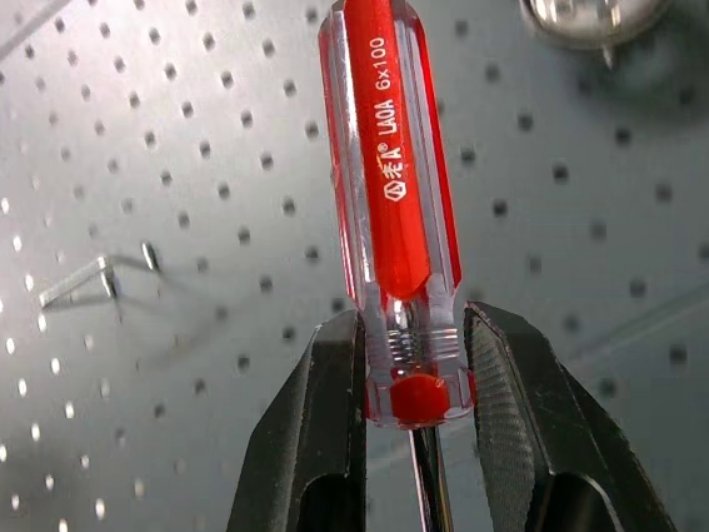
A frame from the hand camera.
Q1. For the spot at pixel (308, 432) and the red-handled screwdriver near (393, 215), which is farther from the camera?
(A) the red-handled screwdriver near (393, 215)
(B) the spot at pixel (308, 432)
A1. (A) the red-handled screwdriver near (393, 215)

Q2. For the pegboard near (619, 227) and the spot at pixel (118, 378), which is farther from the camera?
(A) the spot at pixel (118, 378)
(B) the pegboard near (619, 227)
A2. (A) the spot at pixel (118, 378)

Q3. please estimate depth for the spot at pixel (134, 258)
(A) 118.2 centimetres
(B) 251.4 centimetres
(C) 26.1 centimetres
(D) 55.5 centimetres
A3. (C) 26.1 centimetres

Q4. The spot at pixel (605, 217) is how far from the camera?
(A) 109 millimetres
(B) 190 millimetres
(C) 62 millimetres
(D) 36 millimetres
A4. (B) 190 millimetres

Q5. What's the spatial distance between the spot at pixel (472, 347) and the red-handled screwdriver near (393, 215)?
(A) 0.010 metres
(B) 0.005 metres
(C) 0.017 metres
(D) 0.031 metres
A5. (D) 0.031 metres

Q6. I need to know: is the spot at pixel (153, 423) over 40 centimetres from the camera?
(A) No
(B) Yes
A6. (A) No

